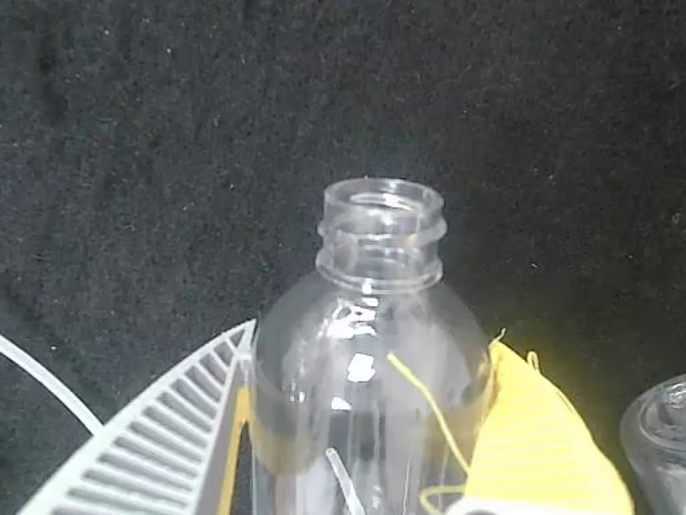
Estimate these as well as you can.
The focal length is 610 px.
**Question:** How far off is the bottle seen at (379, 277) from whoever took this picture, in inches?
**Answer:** approximately 4.2 inches

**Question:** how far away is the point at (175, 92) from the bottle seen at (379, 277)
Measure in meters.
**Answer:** approximately 0.084 meters

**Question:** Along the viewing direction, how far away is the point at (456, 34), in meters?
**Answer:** approximately 0.157 meters

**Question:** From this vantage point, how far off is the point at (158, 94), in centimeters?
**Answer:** approximately 15.6 centimeters

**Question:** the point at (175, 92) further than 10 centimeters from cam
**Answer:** yes

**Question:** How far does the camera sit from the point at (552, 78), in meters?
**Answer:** approximately 0.159 meters

